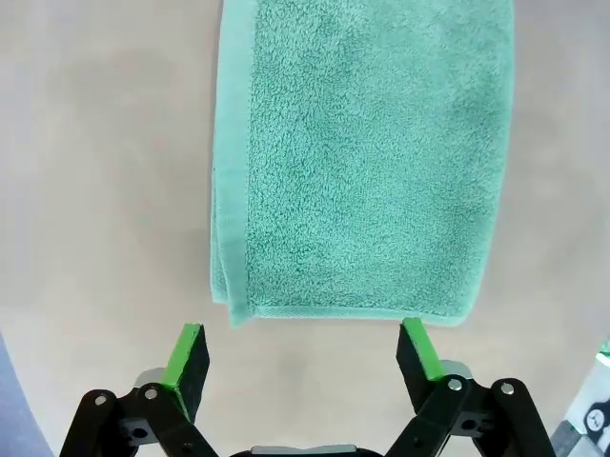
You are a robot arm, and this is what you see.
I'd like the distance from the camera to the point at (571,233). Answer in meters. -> 0.217 meters
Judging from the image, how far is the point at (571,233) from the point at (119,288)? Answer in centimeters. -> 33.2 centimeters
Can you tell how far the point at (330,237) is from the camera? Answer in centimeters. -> 19.6 centimeters
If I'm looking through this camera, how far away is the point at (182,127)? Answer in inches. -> 6.8 inches
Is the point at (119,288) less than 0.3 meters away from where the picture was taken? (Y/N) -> Y
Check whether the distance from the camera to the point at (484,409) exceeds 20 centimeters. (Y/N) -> N
